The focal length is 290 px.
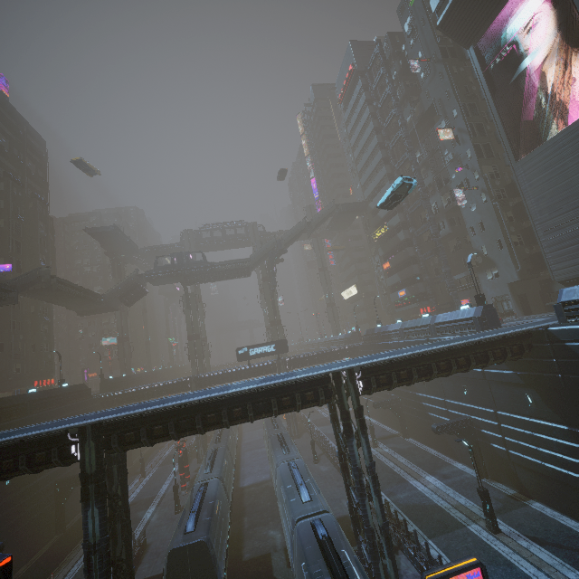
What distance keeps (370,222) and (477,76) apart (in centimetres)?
3034

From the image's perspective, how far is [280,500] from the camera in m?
22.6

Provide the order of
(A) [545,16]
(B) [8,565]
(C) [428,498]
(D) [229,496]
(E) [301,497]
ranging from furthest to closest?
(A) [545,16] > (D) [229,496] > (C) [428,498] > (E) [301,497] > (B) [8,565]

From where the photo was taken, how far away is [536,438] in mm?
19656

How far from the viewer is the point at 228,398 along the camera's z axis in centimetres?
1525

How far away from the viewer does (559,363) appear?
687 inches

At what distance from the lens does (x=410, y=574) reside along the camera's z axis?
16453 millimetres

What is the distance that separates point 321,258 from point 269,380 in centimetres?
5791

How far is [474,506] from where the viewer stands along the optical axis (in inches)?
835

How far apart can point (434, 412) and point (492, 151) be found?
32.2m

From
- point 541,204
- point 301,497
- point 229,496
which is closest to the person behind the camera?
point 301,497

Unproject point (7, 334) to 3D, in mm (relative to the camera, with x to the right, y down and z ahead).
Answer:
(-38055, 6047, 39094)

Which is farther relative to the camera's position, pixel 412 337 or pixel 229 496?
pixel 412 337

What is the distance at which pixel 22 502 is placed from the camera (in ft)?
83.0

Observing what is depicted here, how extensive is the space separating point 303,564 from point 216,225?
6962 centimetres

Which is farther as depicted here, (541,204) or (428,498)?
(541,204)

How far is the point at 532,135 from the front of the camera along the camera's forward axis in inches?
1559

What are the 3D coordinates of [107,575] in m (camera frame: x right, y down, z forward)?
(-8.48, 13.31, 13.46)

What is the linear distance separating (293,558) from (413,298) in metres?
39.7

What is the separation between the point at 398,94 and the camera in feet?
157

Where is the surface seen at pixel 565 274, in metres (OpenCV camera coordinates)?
(25.18, -1.36, 26.38)

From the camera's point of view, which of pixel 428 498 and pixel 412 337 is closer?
pixel 428 498

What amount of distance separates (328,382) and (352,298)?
63459 mm
